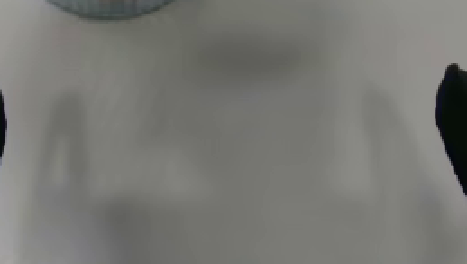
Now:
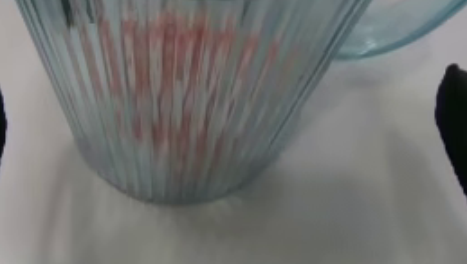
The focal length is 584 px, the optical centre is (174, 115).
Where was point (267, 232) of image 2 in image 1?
[190, 43]
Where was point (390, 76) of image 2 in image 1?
out of view
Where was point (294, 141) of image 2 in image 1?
out of view
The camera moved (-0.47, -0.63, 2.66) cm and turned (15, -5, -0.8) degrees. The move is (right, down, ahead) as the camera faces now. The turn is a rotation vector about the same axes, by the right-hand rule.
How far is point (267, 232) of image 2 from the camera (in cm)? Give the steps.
Same point in image 1: (190, 43)
Lens distortion: small
Corrected for the turn = (190, 43) rotated by (-15, 5, 0.8) degrees = (242, 198)
Disparity in y = 198 - 232 = -34 px
Pixels from centre = 198 - 115 = 83 px
Depth = (focal length · move down - pixels from centre · move ahead) / disparity = (584 · (-0.63) - 83 · 2.66) / (-34) = (-367.92 - 220.78) / (-34) = -588.7 / (-34) = 17.3 cm
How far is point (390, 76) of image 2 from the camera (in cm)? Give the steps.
Same point in image 1: out of view, so can't triangulate
Depth by eye ≈ 20.0 cm
